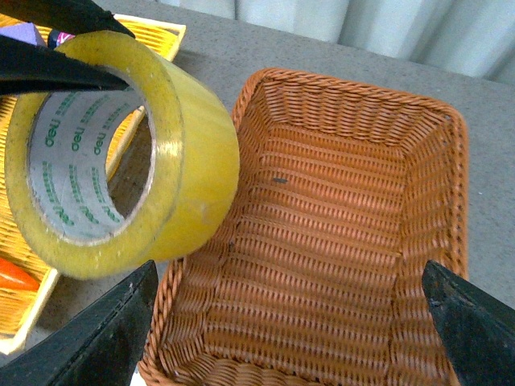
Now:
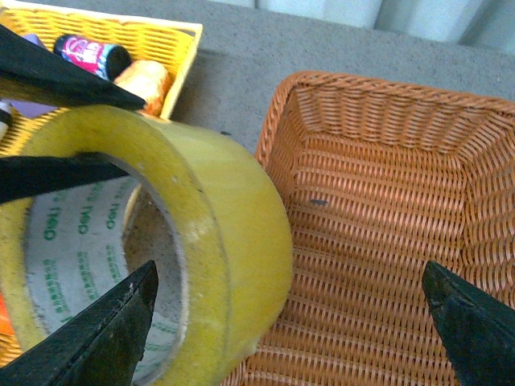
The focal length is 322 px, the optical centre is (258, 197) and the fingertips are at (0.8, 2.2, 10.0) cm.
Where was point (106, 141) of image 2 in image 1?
[104, 56]
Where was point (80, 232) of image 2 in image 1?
[72, 148]
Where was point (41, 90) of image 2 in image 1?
[62, 11]
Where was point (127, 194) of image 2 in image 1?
[113, 127]
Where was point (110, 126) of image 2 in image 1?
[108, 45]
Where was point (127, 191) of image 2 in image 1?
[113, 124]
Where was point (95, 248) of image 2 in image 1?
[83, 165]
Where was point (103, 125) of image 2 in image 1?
[103, 45]
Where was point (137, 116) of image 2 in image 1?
[129, 36]
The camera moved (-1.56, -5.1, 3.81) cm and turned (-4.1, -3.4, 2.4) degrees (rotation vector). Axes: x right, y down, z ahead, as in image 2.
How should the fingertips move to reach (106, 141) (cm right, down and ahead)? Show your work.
Same point in image 1: (104, 56)
Lens distortion: small
Without the rotation = (104, 56) rotated by (4.1, 3.4, -2.4) degrees = (116, 38)
Shift in y = 38 - 141 = -103 px
Pixels from centre = 38 - 197 = -159 px
Depth = (focal length · move down - pixels from centre · move ahead) / shift = (322 · (-5.1) - (-159) · 3.81) / (-103) = (-1642.2 - (-605.79)) / (-103) = -1036.41 / (-103) = 10.1 cm
Right of the camera = (x - centre x) · depth / focal length = (106 - 258) · 10.1 / 322 = -4.8 cm
Down from the camera = (y - centre y) · depth / focal length = (141 - 197) · 10.1 / 322 = -1.8 cm
From the fingertips = (right, down, depth) - fingertips = (-4.8, -1.8, 10.1) - (0.8, 2.2, 10.0) = (-5.6, -4.0, 0.1) cm
Between the fingers? no
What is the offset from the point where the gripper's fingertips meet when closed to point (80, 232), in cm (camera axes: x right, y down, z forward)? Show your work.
Same point in image 1: (72, 148)
Lens distortion: small
Without the rotation = (72, 148) rotated by (4.1, 3.4, -2.4) degrees = (92, 133)
Shift in y = 133 - 232 = -99 px
Pixels from centre = 133 - 197 = -64 px
Depth = (focal length · move down - pixels from centre · move ahead) / shift = (322 · (-5.1) - (-64) · 3.81) / (-99) = (-1642.2 - (-243.84)) / (-99) = -1398.36 / (-99) = 14.1 cm
Right of the camera = (x - centre x) · depth / focal length = (80 - 258) · 14.1 / 322 = -7.8 cm
Down from the camera = (y - centre y) · depth / focal length = (232 - 197) · 14.1 / 322 = 1.5 cm
From the fingertips = (right, down, depth) - fingertips = (-7.8, 1.5, 14.1) - (0.8, 2.2, 10.0) = (-8.6, -0.7, 4.1) cm
Between the fingers? no
